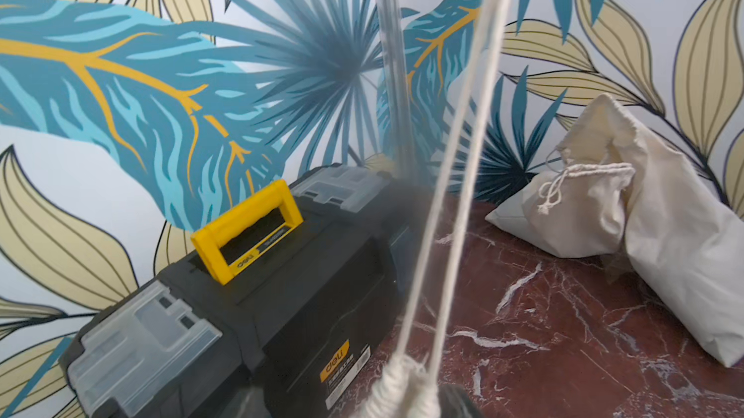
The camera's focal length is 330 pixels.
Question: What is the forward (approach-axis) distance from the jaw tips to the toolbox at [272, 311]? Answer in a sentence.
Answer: The axial distance from the jaws to the toolbox at [272, 311] is 17.4 cm.

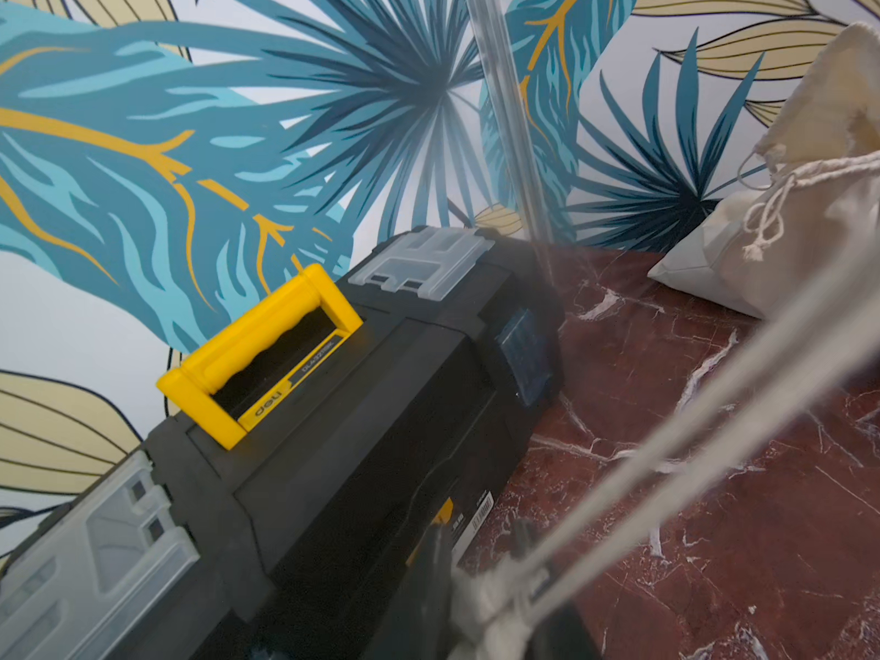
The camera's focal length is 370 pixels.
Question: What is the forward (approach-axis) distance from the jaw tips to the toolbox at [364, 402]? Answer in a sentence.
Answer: The axial distance from the jaws to the toolbox at [364, 402] is 12.5 cm.

